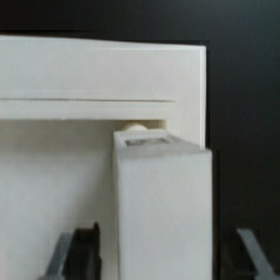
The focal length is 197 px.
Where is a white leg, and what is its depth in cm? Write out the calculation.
Position in the image: (163, 206)
Opposite edges: (117, 205), (211, 203)
Apparent span = √((211 - 117)² + (205 - 203)²) = 94 px
Physical span ≈ 3.0 cm
Depth = focal length · physical span / apparent span = 197 · 3.0 / 94 = 6.3 cm
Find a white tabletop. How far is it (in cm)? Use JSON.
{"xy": [75, 150], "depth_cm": 14.5}
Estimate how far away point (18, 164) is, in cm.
14.0
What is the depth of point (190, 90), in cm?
12.8
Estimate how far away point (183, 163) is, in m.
0.062
